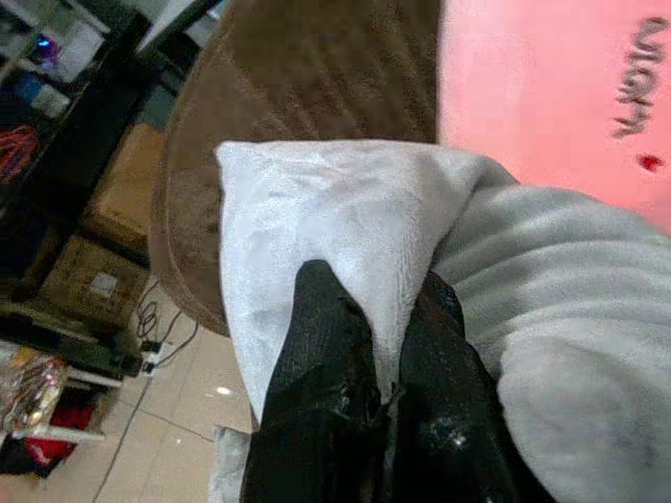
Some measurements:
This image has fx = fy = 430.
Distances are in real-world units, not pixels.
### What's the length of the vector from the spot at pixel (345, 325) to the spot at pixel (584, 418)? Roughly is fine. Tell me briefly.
Best guess: 4 centimeters.

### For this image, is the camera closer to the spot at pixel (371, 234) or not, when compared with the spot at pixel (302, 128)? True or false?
True

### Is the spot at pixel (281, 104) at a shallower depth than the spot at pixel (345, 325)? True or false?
False

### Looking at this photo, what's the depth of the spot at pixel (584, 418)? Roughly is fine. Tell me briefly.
Maybe 7 centimeters.

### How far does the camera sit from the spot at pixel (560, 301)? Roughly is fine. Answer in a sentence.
It's 9 centimeters away.

